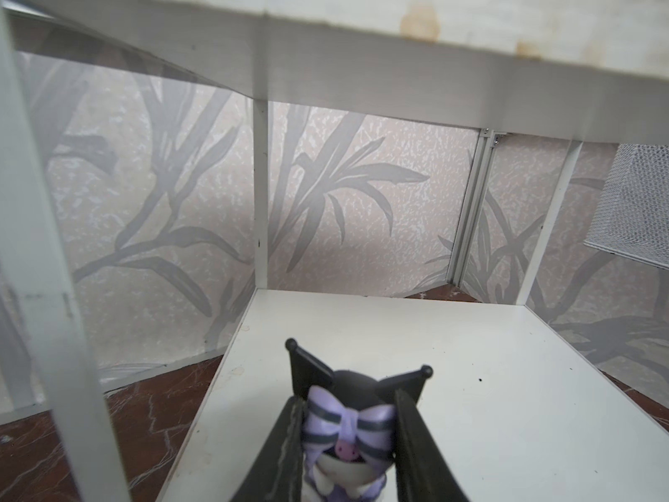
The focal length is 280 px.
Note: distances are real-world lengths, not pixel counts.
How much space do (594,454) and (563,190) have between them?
0.208 meters

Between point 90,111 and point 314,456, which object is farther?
point 90,111

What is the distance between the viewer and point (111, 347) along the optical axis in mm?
394

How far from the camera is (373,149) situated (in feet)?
1.679

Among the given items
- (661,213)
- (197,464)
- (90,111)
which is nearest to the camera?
(197,464)

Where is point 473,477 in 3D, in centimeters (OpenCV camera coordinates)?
(7.2, 10.8, 14.0)

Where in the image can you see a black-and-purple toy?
[356, 387]

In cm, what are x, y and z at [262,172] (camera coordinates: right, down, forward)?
(-6.2, -6.4, 24.9)

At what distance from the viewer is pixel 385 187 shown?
557mm

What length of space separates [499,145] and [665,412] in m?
0.523

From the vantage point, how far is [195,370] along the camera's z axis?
0.406 m

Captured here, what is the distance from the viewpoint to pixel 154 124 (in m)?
0.342

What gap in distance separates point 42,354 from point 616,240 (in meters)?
0.626

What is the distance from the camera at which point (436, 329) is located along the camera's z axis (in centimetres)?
25.1

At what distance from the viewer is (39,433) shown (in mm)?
319

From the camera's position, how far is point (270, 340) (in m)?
0.222

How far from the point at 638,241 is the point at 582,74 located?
23.77 inches

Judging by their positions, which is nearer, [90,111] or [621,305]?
[90,111]
